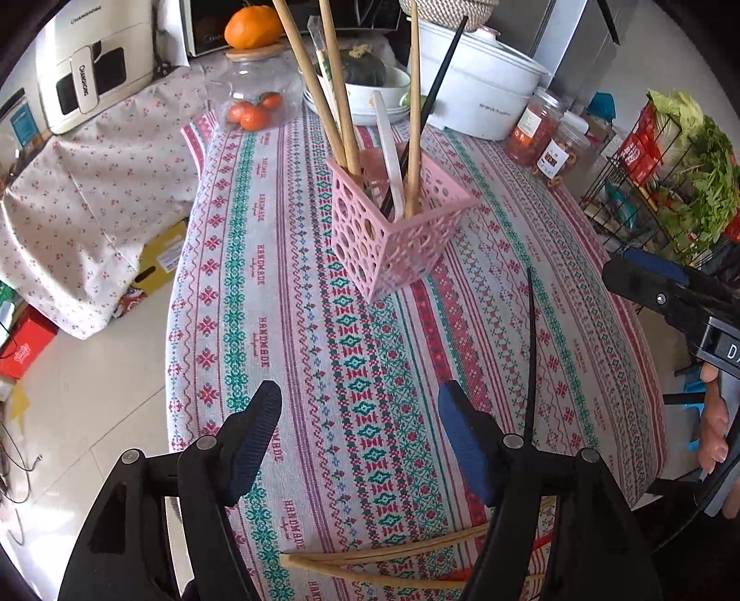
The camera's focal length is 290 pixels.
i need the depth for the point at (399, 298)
About 24.7 cm from the camera.
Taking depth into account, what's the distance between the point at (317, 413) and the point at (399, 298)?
Estimated: 11.9 cm.
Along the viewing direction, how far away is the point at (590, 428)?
Roughly 20.8 cm from the viewpoint.
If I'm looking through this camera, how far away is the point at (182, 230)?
The camera is 48.3 cm from the point at (182, 230).
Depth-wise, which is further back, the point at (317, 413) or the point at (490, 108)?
The more distant is the point at (490, 108).
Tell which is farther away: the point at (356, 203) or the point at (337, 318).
The point at (337, 318), it's more distant.
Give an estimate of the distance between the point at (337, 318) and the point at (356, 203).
9.7 cm
